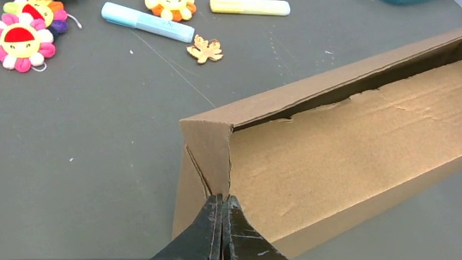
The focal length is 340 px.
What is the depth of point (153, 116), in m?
0.379
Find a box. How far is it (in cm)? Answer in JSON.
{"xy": [320, 152], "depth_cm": 17.6}
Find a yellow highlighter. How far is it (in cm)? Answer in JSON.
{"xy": [222, 3], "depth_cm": 46.6}
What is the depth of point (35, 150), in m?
0.336
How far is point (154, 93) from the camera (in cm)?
39.3
